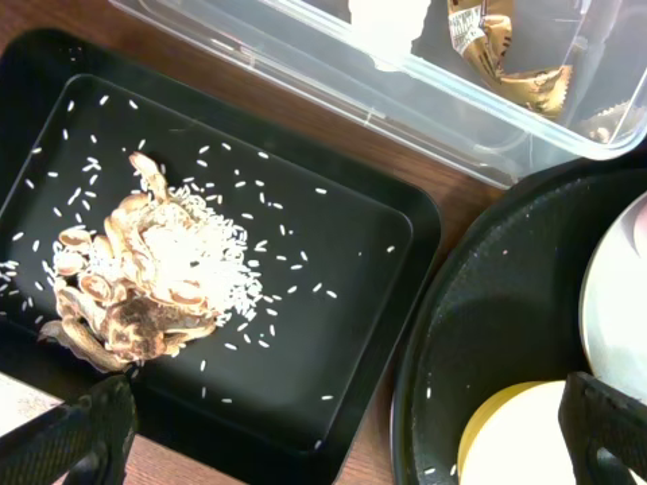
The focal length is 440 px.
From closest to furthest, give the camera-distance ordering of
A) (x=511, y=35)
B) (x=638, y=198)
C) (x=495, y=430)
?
(x=495, y=430)
(x=638, y=198)
(x=511, y=35)

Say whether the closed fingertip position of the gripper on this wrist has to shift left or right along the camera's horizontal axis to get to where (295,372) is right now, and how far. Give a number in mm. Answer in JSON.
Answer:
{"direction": "left", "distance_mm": 22}

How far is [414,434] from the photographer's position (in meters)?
0.274

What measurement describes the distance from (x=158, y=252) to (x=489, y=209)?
0.690 ft

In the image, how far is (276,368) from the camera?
28.2cm

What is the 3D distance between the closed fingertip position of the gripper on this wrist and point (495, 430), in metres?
0.170

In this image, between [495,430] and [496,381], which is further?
[496,381]

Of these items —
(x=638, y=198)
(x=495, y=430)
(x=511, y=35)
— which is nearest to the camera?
(x=495, y=430)

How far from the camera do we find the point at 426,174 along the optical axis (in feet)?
0.944

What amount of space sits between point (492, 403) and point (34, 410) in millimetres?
286

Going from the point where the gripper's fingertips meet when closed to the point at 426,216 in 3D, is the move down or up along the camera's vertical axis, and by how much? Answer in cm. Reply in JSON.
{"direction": "up", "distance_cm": 5.0}

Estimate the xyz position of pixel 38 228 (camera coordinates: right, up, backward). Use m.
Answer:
(-0.184, 0.009, -0.293)

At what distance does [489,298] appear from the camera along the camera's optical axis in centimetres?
27.9

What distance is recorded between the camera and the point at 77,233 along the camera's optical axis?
29.1cm

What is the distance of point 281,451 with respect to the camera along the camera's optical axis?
0.905ft

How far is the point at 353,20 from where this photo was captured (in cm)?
27.9

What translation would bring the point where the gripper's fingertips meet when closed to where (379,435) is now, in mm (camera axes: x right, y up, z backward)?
(31, -90, -184)

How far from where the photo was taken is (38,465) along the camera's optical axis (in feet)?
0.228

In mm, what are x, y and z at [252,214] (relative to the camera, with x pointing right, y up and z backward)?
(-46, 18, -288)

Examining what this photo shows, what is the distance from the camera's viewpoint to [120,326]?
10.08 inches

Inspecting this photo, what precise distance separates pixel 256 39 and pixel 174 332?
0.640 ft

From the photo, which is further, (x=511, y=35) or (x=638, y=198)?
(x=511, y=35)

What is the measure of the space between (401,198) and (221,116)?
0.409 ft

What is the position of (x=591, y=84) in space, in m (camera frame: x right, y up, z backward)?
(0.176, 0.105, -0.276)

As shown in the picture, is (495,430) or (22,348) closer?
(495,430)

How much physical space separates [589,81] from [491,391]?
21.4 cm

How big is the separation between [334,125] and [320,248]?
0.270ft
